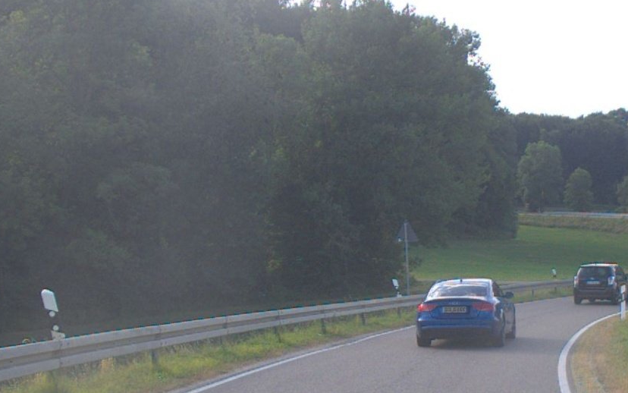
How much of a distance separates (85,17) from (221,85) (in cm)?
911

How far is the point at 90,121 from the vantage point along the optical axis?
234 feet

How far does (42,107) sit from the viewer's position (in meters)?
71.3

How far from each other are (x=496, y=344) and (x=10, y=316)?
49416 millimetres

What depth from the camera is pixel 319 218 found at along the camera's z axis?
7909cm

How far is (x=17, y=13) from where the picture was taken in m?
69.9

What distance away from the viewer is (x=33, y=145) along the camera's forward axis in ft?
230

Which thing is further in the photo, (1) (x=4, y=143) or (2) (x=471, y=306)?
(1) (x=4, y=143)

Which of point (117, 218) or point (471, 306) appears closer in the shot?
point (471, 306)

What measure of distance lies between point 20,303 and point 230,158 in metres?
14.4

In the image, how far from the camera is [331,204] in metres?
80.3

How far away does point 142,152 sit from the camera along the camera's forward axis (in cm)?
7791

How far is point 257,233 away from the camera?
242 ft

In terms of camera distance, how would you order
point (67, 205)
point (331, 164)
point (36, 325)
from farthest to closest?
point (331, 164), point (67, 205), point (36, 325)

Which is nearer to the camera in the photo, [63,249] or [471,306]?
[471,306]

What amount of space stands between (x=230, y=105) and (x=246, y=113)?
0.99m

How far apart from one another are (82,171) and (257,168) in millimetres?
10298

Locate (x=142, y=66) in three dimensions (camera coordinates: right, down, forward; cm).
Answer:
(-1076, -777, 7896)

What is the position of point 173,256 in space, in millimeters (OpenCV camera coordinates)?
(-8278, 3398, 73423)

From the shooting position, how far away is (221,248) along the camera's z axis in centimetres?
7725

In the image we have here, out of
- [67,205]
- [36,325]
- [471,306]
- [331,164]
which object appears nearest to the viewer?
[471,306]

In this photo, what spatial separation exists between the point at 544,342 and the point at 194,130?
50.2 metres

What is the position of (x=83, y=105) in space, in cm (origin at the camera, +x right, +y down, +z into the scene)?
(-1375, -517, 7542)
